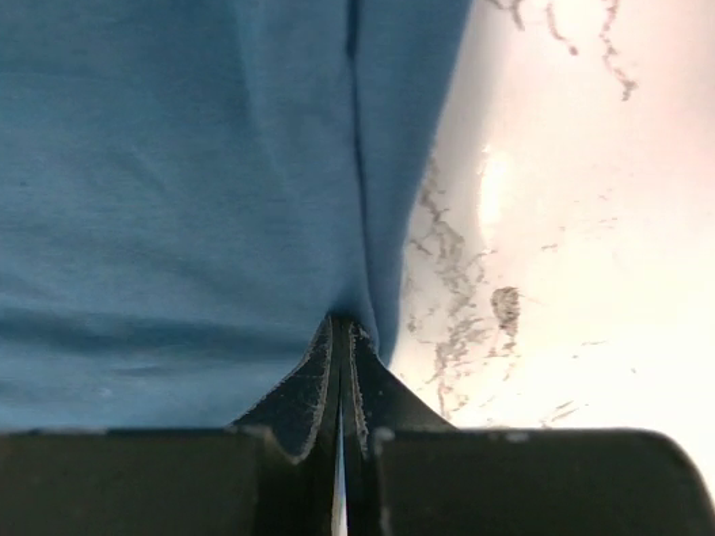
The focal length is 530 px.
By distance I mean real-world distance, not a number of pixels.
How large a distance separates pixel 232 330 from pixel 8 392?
76 millimetres

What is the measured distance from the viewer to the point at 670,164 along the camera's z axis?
129 millimetres

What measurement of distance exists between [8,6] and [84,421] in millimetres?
118

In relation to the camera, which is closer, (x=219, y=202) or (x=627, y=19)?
(x=627, y=19)

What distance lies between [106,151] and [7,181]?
29mm

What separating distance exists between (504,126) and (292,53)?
0.054 meters

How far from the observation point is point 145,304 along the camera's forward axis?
0.149 m

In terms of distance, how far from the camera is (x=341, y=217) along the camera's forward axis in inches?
5.31

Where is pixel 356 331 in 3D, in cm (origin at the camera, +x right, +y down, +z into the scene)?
(0.0, 1.6, 13.4)

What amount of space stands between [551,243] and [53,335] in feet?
0.470

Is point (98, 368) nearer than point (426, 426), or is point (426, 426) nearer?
point (426, 426)

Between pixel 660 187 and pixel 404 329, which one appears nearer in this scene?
pixel 660 187

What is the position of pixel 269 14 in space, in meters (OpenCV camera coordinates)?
(-0.020, -0.058, 0.119)

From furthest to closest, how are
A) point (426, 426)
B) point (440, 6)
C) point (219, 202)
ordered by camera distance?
point (219, 202)
point (440, 6)
point (426, 426)

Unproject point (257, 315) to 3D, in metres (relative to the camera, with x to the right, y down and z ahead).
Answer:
(-0.028, 0.013, 0.149)

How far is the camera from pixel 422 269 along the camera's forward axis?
14.6cm

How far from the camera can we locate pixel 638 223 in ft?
0.443

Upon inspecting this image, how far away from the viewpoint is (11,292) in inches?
5.86

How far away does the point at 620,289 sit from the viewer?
143mm

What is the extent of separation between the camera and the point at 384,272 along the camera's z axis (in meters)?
0.143

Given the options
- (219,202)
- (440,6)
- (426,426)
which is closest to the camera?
(426,426)

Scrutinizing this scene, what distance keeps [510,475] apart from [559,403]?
0.458ft

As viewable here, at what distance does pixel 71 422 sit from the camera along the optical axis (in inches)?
6.48
